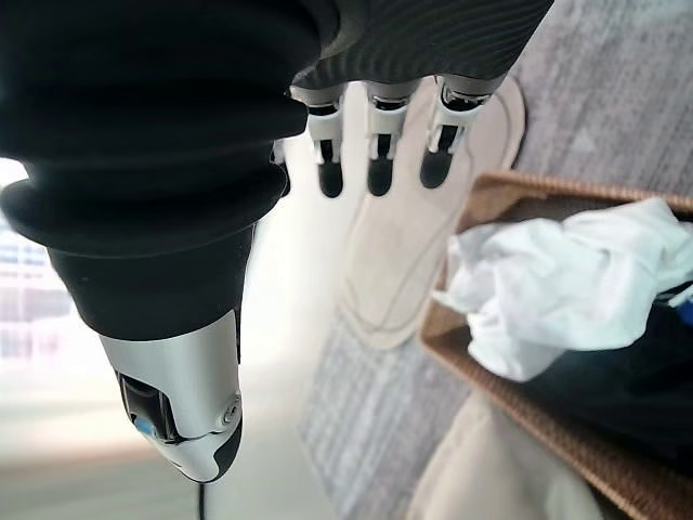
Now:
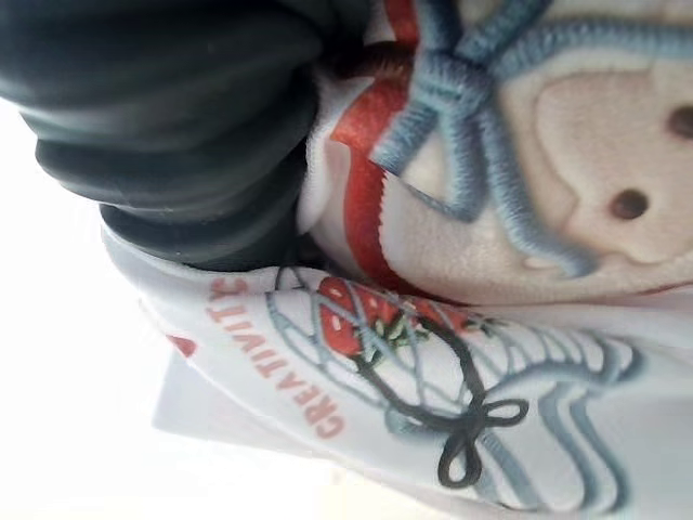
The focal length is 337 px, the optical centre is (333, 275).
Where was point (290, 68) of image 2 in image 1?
moved
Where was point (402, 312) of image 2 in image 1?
moved
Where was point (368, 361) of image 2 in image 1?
moved
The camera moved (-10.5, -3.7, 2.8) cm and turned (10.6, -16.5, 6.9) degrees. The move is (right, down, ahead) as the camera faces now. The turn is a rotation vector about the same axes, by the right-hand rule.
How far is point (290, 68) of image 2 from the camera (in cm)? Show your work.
In image 1: it moved, so can't triangulate
Depth by eye ≈ 6.3 cm
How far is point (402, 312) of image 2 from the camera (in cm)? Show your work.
In image 1: it moved, so can't triangulate
Depth by eye ≈ 6.9 cm
